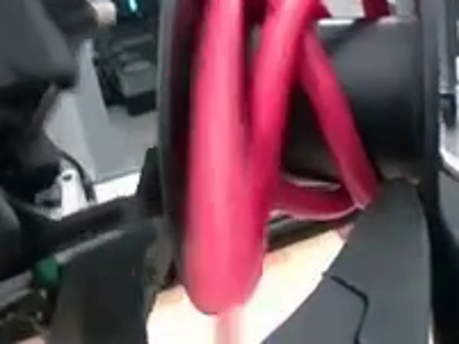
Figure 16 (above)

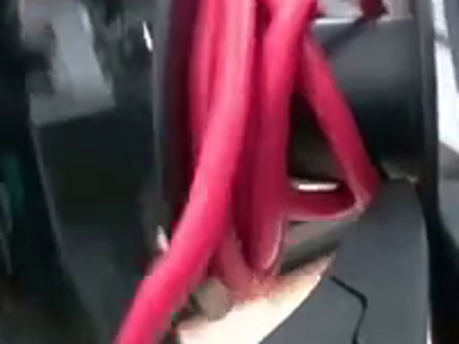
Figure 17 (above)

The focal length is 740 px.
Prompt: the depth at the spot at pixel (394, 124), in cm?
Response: 11.5 cm

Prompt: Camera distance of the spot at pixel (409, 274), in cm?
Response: 7.3 cm

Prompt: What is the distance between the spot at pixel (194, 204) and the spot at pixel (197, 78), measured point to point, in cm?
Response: 2.0 cm

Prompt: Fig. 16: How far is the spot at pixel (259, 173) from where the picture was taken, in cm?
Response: 11.3 cm

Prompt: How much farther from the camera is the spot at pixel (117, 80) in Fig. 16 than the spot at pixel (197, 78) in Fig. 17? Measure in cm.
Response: 252.3 cm

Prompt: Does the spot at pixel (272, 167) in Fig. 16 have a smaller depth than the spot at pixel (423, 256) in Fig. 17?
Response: No

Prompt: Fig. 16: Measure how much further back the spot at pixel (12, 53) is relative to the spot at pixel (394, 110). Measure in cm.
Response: 4.8 cm

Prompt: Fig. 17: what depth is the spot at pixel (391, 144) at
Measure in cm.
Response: 11.6 cm

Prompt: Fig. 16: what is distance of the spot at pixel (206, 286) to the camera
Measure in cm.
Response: 11.3 cm

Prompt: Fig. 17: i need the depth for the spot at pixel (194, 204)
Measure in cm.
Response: 10.9 cm

